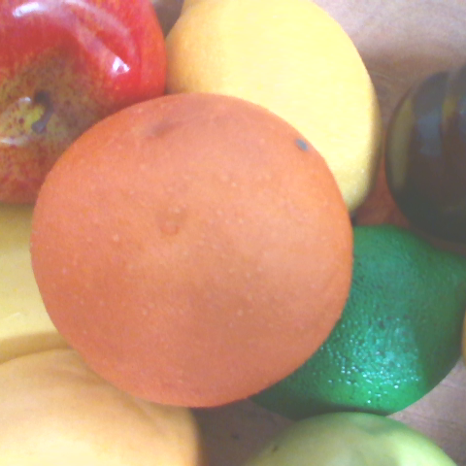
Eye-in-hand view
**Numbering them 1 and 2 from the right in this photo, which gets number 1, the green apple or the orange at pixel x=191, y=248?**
The green apple.

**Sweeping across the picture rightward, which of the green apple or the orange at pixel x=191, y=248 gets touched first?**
The orange.

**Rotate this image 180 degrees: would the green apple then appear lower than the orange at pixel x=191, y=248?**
No.

